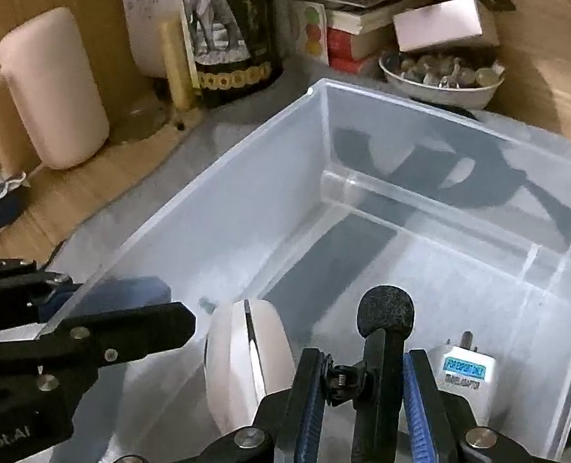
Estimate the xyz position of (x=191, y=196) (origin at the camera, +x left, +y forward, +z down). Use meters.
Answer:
(0.039, 0.162, -0.015)

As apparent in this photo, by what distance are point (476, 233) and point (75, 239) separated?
0.876 ft

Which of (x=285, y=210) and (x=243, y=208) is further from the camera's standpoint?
(x=285, y=210)

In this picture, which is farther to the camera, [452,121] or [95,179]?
[95,179]

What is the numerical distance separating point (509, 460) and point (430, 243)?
0.544 ft

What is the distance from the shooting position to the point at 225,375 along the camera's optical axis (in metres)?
0.137

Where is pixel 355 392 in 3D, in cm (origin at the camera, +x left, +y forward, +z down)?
(-1.9, 10.8, 4.7)

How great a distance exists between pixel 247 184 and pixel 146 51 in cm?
31.4

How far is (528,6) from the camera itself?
259 mm

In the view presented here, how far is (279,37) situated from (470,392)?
0.298 meters

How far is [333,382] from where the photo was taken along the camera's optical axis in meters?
0.108

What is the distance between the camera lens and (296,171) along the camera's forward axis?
0.727 feet

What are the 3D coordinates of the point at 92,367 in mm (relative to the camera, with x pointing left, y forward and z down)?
(63, 112, 41)

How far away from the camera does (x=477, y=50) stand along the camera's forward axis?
0.289 metres

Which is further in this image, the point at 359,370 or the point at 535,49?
the point at 535,49

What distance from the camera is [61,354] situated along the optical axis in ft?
0.333

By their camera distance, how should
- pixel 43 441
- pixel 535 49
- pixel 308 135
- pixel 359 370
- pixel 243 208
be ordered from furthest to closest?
pixel 535 49
pixel 308 135
pixel 243 208
pixel 359 370
pixel 43 441

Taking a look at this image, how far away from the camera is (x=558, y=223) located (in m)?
0.164

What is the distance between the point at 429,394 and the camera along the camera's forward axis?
0.086 meters

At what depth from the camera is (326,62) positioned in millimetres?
322

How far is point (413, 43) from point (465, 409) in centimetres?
28.8

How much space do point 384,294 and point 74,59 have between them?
13.47 inches

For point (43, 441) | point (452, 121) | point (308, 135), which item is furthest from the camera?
point (308, 135)
